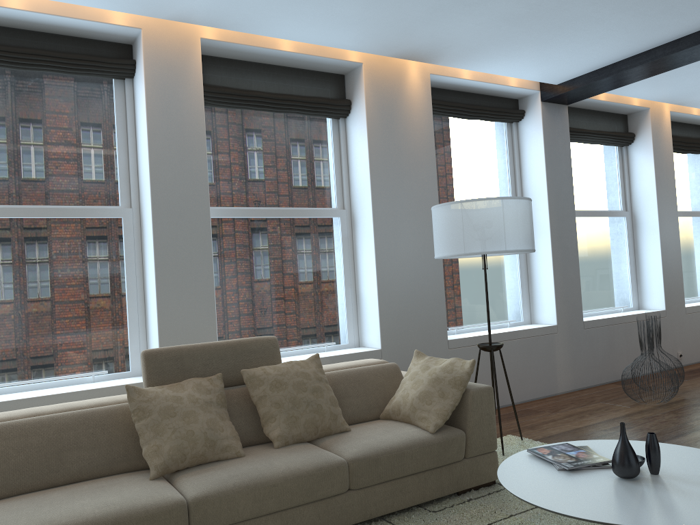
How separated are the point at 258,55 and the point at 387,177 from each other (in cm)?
139

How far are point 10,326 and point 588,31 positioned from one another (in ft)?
14.9

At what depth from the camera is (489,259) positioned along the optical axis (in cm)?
599

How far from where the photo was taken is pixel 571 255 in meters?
6.13

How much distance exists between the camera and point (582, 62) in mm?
5249

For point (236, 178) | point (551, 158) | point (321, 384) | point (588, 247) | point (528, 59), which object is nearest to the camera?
point (321, 384)

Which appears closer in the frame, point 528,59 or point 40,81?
point 40,81

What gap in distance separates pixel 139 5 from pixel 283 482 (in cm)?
290

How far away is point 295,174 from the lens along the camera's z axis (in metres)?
4.98

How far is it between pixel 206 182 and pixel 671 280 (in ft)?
18.1

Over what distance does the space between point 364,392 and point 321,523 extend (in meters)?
0.96

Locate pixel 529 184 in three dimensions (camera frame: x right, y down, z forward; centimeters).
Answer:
(183, -79, 619)

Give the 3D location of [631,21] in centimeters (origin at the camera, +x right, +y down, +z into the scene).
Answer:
(205, -176, 442)

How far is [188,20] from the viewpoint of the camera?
155 inches

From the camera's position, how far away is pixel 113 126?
4.25 metres

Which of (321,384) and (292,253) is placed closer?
(321,384)

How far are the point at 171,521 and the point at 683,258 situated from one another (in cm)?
733

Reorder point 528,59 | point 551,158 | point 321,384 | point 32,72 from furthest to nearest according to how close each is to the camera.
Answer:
point 551,158 → point 528,59 → point 32,72 → point 321,384

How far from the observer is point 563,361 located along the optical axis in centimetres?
597

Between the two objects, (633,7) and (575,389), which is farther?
(575,389)

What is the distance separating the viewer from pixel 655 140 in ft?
22.9

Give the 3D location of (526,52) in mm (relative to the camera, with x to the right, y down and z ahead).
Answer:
(1431, -1703, 4927)

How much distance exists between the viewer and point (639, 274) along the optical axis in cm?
717
